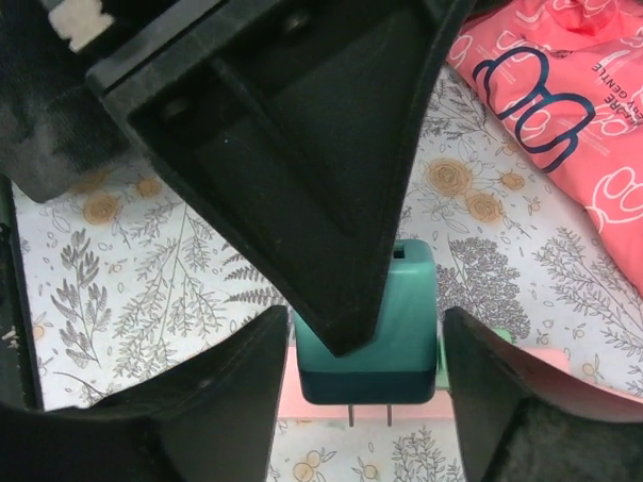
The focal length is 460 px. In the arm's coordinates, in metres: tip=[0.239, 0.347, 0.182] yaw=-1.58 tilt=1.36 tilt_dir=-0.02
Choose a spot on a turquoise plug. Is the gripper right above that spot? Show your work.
Turquoise plug: pixel (383, 375)
Spot straight below the gripper: (364, 317)
Error right in the picture ≈ 0.005 m
Error up in the picture ≈ -0.021 m
Picture right, in the arm's axes = (cos(yaw), sin(yaw)) = (cos(-1.58), sin(-1.58)) = (-0.009, -1.000)
Picture up, in the arm's axes = (-sin(yaw), cos(yaw)) = (1.000, -0.009)
Move = error right × picture right + error up × picture up = 0.005 × (-0.009, -1.000) + (-0.021) × (1.000, -0.009) = (-0.021, -0.005) m
Goal = tip + move = (0.239, 0.347) + (-0.021, -0.005) = (0.218, 0.342) m
Distance to move = √((-0.021)² + (-0.005)²) = 0.022 m
Lined up (within 0.02 m)? 0.022 ≥ 0.02, so no
